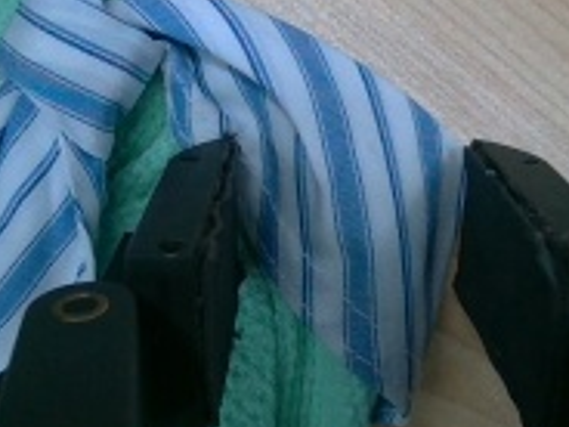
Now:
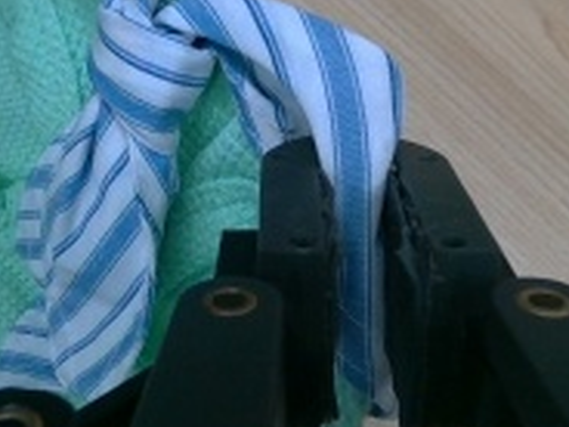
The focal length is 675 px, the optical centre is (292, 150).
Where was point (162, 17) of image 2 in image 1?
moved
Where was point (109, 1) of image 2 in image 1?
moved
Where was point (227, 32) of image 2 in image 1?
moved
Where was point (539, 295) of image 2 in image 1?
on the gripper
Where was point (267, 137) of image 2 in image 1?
moved
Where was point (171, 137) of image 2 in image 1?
moved
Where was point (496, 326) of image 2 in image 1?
on the gripper
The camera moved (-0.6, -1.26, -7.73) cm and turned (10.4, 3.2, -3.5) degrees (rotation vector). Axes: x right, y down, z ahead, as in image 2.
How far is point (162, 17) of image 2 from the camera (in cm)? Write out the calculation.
Same point in image 1: it moved, so can't triangulate
Estimated depth ≈ 8.8 cm
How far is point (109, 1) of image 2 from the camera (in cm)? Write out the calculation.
Same point in image 1: it moved, so can't triangulate
Estimated depth ≈ 9.0 cm
